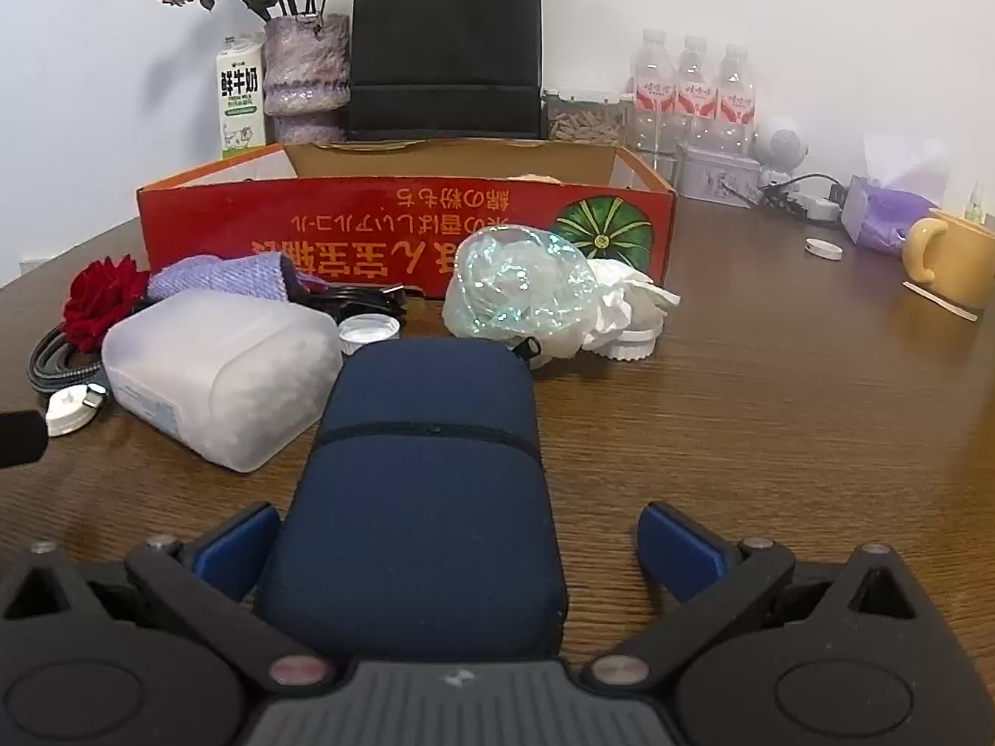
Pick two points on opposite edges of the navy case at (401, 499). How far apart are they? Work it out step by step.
Physical size ≈ 6.1 cm
Edges: (292, 499), (549, 499)
Size in the image = 549 - 292 = 257 px
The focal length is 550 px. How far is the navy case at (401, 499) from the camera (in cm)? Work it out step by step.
Distance = focal length * physical size / size in the image = 550 * 6.1 / 257 = 13.1 cm
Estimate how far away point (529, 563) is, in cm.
10.8
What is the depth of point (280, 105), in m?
0.68
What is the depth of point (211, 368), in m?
0.17
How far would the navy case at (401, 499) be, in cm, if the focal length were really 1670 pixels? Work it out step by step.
Distance = focal length * physical size / size in the image = 1670 * 6.1 / 257 = 39.6 cm
